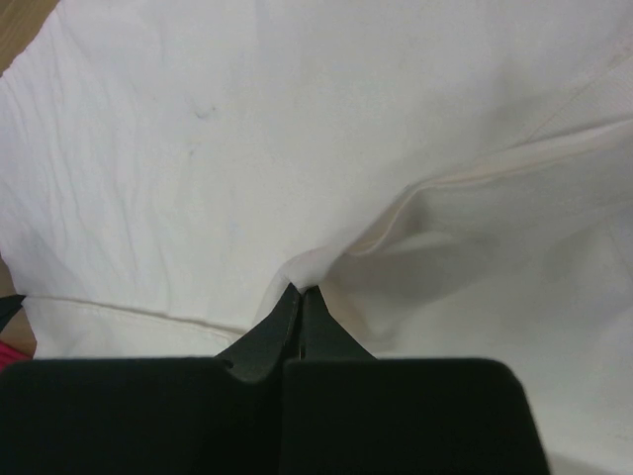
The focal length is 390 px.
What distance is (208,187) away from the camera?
9.44 inches

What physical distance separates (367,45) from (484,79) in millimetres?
50

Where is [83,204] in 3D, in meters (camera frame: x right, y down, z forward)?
(-0.206, -0.031, 0.336)

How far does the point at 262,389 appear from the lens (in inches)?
1.77

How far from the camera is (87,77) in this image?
27.9 cm

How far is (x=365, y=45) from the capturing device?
0.531 ft

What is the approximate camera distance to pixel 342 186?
18.7 centimetres

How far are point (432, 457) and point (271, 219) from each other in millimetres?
195

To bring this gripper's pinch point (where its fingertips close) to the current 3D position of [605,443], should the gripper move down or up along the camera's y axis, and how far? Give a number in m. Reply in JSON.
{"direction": "down", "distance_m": 0.061}

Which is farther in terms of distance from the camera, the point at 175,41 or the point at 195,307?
the point at 195,307

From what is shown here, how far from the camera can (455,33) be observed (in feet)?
0.467

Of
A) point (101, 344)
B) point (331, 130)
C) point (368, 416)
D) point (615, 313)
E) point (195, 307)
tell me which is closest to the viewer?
point (368, 416)

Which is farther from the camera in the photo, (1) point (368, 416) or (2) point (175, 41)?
(2) point (175, 41)

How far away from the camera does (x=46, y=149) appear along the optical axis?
346 mm

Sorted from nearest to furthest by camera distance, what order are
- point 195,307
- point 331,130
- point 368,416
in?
point 368,416 < point 331,130 < point 195,307

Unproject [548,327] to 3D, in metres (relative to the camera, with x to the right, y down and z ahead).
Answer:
(0.092, 0.035, 0.154)

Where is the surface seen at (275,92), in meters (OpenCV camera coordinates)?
(-0.022, -0.073, 0.194)

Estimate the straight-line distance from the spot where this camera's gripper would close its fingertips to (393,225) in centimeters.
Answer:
5.5

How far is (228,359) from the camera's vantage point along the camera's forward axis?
7.6 cm

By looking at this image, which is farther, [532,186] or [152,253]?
[152,253]

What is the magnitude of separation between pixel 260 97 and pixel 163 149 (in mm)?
91

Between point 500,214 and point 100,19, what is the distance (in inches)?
10.79

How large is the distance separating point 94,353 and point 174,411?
0.464m

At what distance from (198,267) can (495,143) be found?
0.202 meters

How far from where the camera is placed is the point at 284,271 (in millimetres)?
219

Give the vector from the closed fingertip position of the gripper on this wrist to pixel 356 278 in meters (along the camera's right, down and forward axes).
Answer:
(0.025, 0.000, 0.046)

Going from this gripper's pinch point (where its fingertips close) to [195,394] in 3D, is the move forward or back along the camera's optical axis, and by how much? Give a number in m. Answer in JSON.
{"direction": "back", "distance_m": 0.116}
